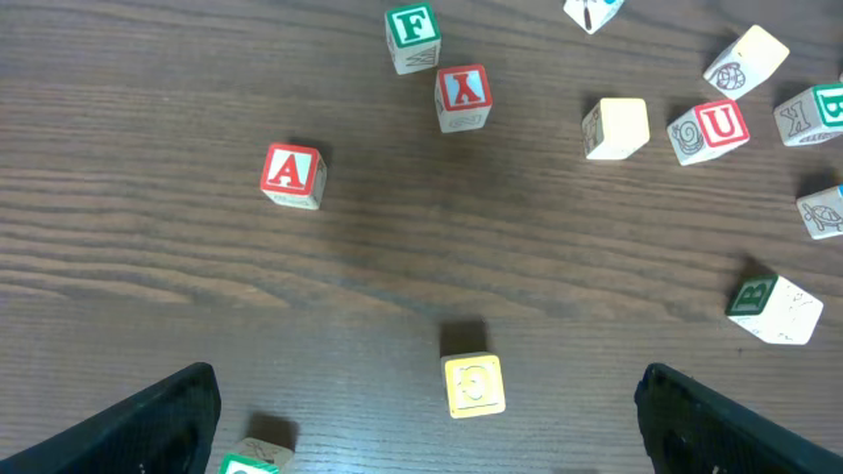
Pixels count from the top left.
Distance from the fingertips to the block @ <751, 59>: 32.3 cm.
The gripper's remaining advance to be level with the yellow-faced cube @ <472, 377> is 10.4 cm.
The side offset from the fingertips to the yellow-faced cube @ <472, 377> works out to 2.6 cm to the right.
